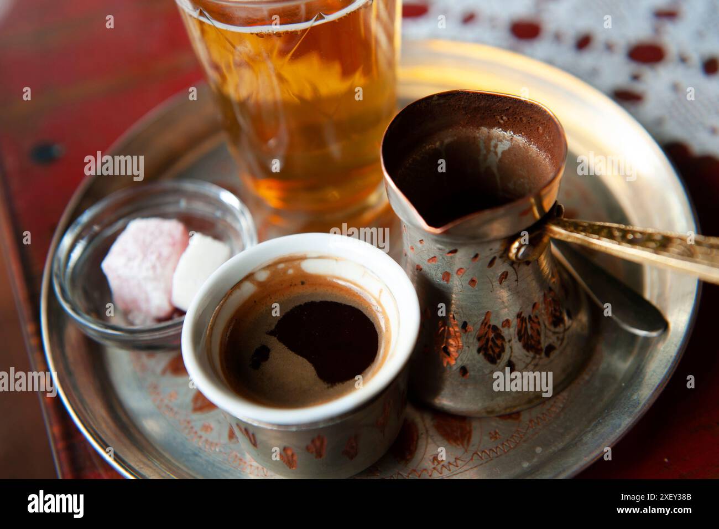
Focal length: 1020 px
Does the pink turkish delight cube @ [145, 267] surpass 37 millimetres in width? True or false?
false

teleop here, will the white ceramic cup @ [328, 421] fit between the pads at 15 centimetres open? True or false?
true

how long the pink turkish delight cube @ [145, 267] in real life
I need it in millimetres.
35

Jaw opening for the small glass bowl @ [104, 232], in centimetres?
6.9

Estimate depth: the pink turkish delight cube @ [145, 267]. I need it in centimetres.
33.4

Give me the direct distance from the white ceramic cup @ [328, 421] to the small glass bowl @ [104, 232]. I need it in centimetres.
13.8

